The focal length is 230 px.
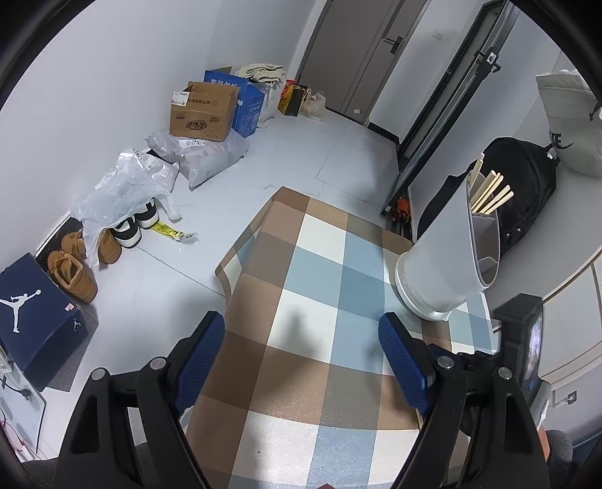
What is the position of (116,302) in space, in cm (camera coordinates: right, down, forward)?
(-53.1, 13.3, 50.5)

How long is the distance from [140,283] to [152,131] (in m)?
0.657

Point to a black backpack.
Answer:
(527,196)

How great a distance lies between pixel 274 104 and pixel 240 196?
0.810m

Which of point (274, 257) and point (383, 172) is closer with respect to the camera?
point (274, 257)

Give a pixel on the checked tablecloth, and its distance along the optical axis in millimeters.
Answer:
(301, 245), 280 millimeters

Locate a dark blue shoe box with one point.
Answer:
(34,320)

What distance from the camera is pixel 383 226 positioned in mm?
1099

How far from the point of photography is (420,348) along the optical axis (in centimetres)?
7.7

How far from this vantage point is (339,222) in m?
0.331

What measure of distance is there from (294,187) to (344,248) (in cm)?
80.9

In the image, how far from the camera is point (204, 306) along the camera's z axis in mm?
609

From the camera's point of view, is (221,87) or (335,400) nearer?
(335,400)

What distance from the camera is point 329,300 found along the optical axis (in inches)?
9.72

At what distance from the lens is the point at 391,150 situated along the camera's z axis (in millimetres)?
1893

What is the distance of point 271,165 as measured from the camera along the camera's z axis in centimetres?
110.1

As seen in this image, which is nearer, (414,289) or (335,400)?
(335,400)

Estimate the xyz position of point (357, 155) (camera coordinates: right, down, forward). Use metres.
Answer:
(0.412, -0.733, 1.527)

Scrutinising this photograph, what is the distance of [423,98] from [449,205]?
2.307m

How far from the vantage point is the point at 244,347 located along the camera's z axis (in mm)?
188
